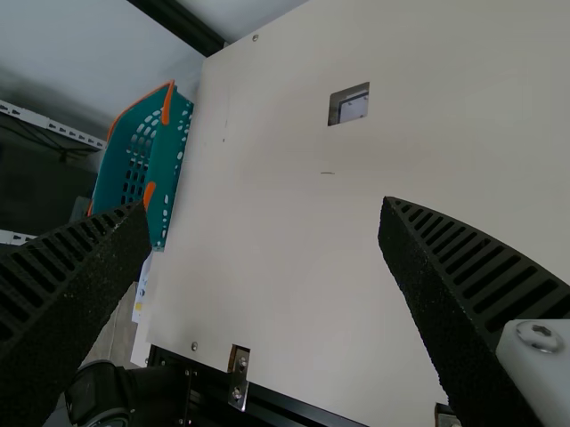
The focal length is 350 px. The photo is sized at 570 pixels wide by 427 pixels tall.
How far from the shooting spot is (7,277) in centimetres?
7.0

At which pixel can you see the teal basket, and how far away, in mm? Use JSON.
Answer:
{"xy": [169, 156], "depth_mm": 715}

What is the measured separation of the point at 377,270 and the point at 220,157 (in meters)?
0.378

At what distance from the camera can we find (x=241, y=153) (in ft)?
1.976

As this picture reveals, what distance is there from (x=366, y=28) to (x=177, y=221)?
1.551ft

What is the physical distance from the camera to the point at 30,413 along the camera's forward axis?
0.216 ft

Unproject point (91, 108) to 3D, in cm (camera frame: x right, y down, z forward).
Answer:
(-68.3, -36.6, 121.7)

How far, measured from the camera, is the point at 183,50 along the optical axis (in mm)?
849

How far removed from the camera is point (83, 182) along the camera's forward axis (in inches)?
52.07

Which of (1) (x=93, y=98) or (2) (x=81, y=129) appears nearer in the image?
(1) (x=93, y=98)

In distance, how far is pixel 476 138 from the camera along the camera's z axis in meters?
0.351

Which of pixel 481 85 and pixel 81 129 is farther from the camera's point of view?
pixel 81 129

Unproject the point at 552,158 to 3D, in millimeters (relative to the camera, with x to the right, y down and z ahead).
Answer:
(234, -48, 304)

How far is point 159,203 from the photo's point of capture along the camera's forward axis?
2.289 feet

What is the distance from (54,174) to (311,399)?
1268 millimetres

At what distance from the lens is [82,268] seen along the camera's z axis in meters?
0.079

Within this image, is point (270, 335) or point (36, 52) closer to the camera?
point (270, 335)

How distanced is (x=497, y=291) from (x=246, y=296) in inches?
18.15
